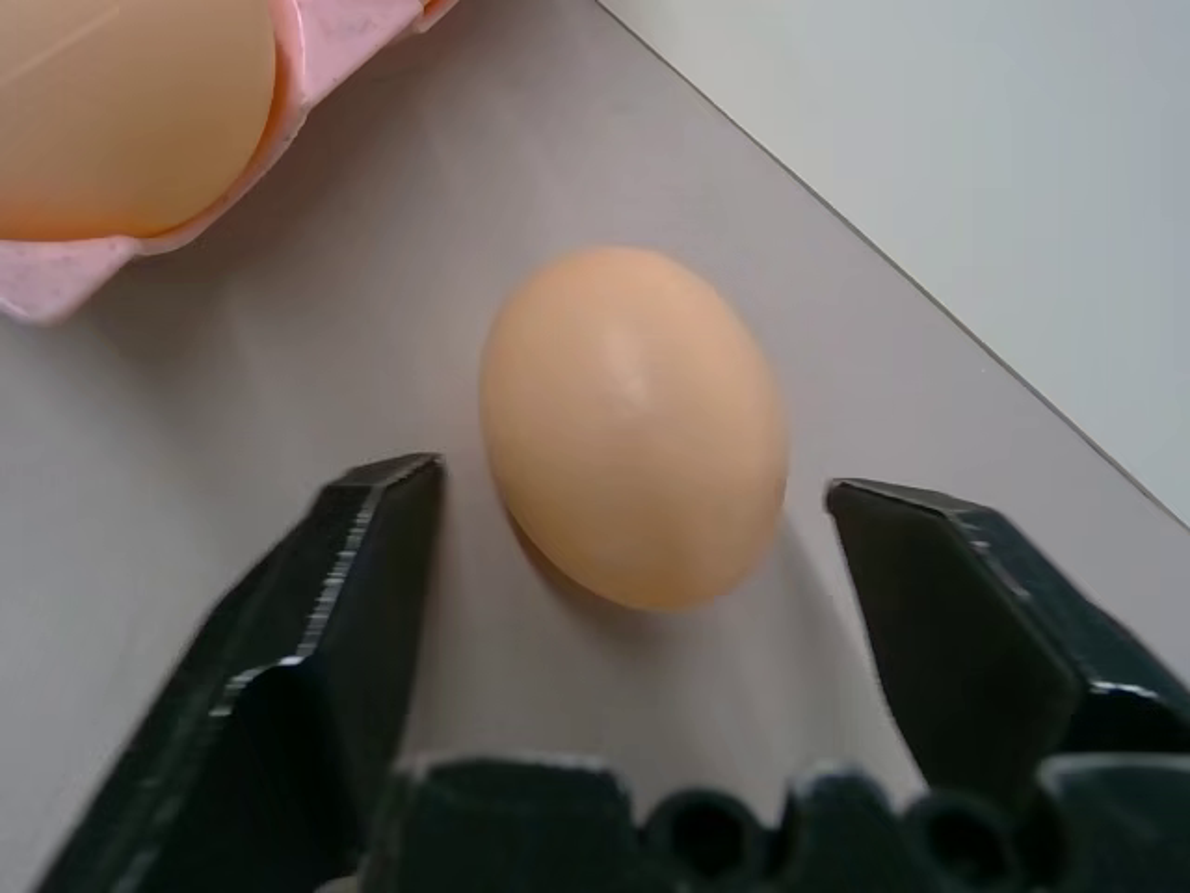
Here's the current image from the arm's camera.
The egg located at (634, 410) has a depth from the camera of 9cm.
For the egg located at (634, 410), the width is 4cm.
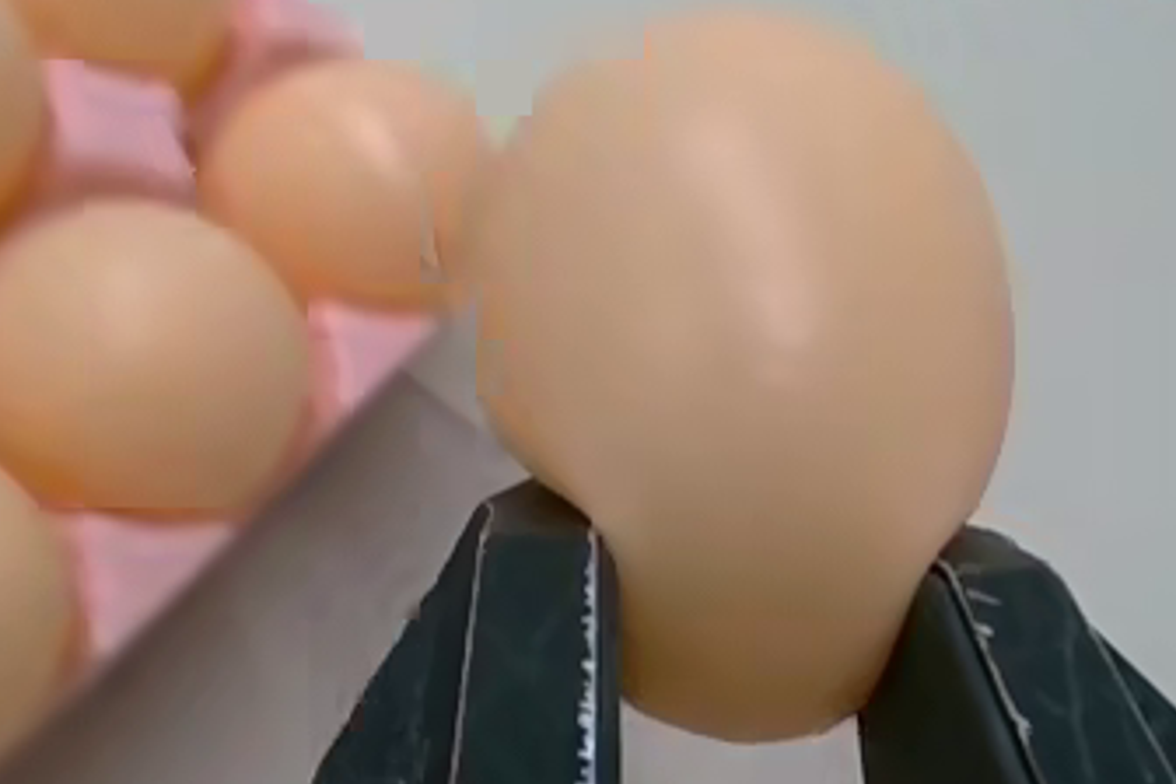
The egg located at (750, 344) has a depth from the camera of 8cm.
